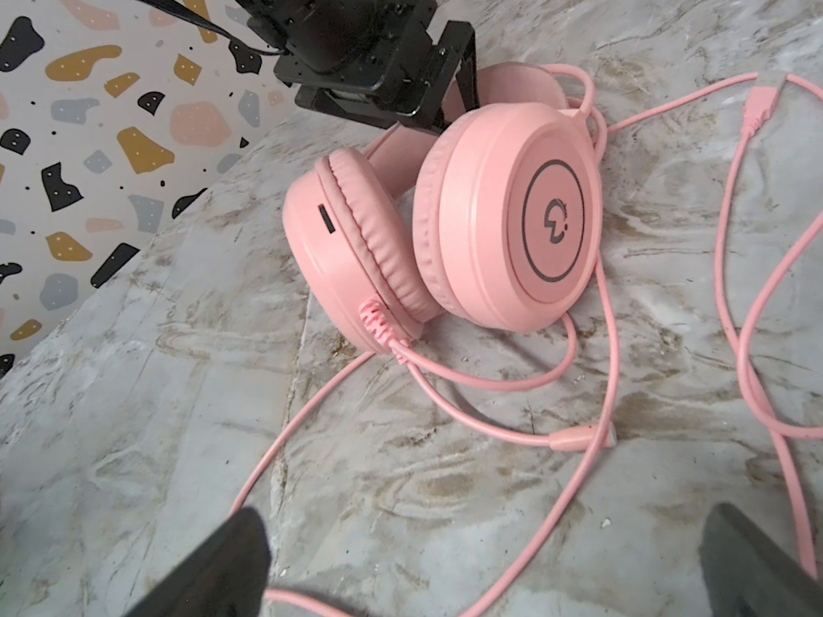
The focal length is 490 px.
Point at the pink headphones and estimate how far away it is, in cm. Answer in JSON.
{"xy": [494, 260], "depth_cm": 19.9}
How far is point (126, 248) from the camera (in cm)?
56.4
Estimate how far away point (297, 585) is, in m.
0.23
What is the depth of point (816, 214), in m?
0.24
